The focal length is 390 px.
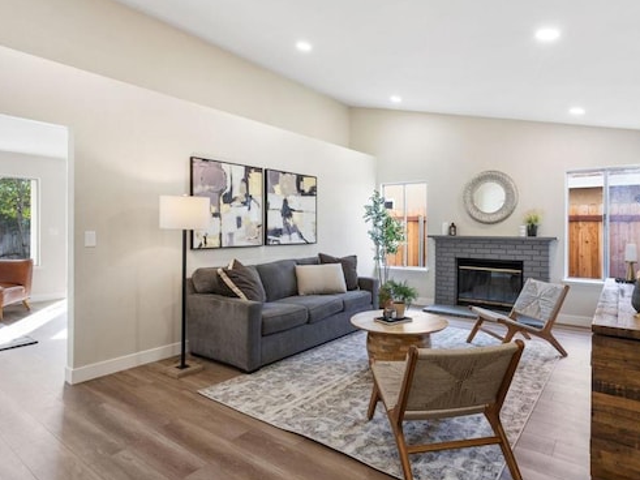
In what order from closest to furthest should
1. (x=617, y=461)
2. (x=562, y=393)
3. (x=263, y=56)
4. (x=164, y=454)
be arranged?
(x=617, y=461) < (x=164, y=454) < (x=562, y=393) < (x=263, y=56)

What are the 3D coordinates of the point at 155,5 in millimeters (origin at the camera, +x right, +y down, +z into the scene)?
(-1665, -2390, 4096)

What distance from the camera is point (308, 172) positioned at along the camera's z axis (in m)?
5.68

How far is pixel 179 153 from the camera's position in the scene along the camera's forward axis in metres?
4.11

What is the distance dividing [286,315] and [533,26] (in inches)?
123

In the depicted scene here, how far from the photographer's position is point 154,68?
4461 millimetres

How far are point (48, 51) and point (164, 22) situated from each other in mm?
1287

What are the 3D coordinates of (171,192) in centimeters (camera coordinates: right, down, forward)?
(-149, -48, 408)

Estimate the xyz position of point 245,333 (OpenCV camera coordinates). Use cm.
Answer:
(-64, 81, 351)

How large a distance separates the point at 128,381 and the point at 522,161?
5.51 m

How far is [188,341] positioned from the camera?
13.4 feet

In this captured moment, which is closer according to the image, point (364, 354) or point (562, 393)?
point (562, 393)

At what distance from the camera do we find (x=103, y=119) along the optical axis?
3.57m

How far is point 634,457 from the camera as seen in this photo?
1.58m

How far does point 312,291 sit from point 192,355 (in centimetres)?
151

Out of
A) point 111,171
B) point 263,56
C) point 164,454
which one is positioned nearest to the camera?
point 164,454

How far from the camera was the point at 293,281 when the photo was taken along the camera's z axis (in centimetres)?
490

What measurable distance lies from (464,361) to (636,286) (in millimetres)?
1057

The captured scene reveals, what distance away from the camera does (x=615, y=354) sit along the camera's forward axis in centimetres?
164

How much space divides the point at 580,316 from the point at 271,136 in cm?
476

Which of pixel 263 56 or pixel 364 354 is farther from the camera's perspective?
pixel 263 56

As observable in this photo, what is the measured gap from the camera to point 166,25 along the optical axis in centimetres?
450
